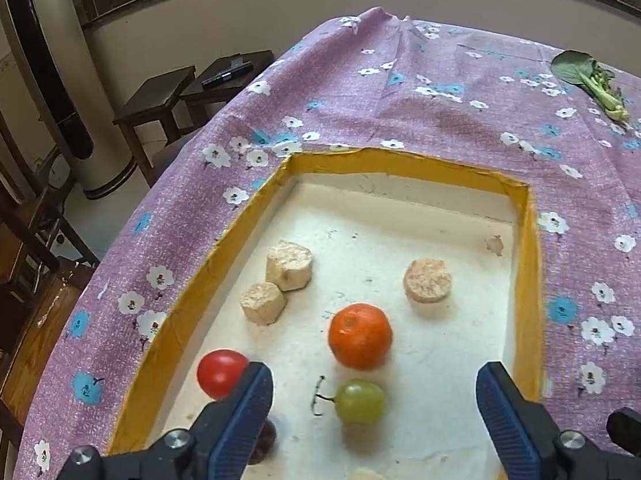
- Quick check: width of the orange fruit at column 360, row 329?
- approx. 3.3cm
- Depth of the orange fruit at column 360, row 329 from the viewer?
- approx. 18.1cm
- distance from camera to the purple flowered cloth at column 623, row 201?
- approx. 25.8cm
